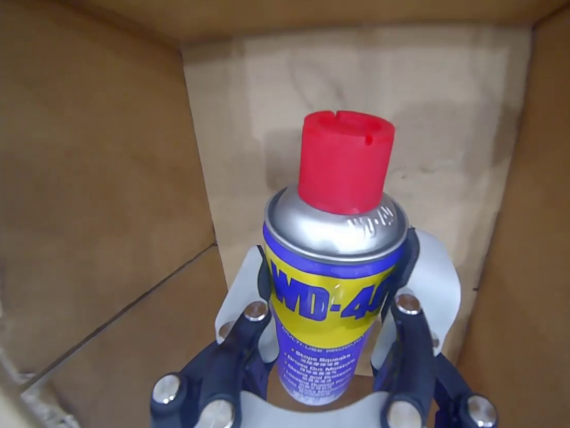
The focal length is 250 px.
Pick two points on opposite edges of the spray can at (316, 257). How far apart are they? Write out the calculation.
Real span: about 5.4 cm
Opposite edges: (268, 263), (402, 249)
Apparent span = sqrt((402 - 268)^2 + (263 - 249)^2) = 135 px
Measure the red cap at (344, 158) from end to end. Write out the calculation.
Real span: about 3.6 cm
Opposite edges: (338, 213), (351, 111)
Apparent span = sqrt((351 - 338)^2 + (213 - 111)^2) = 103 px
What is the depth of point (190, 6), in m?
0.107
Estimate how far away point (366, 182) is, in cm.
8.3
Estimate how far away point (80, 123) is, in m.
0.101
